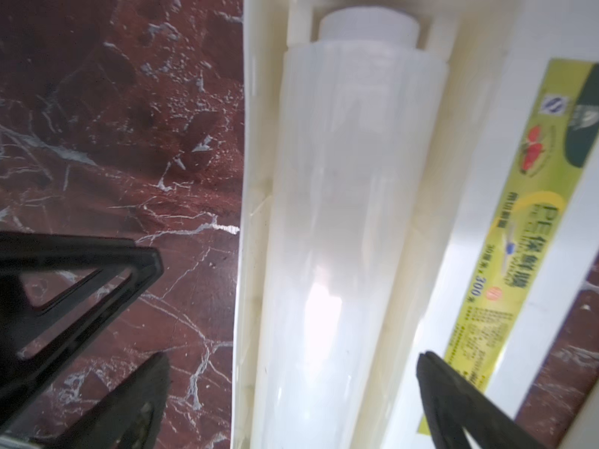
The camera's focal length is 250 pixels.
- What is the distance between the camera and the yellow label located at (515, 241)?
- 13.0 cm
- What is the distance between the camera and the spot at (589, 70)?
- 10.8 cm
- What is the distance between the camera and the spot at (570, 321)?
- 17.2 cm
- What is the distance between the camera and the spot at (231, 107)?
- 15.9 cm
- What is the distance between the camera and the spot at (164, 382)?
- 9.0 cm
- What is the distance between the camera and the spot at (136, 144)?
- 17.4 cm
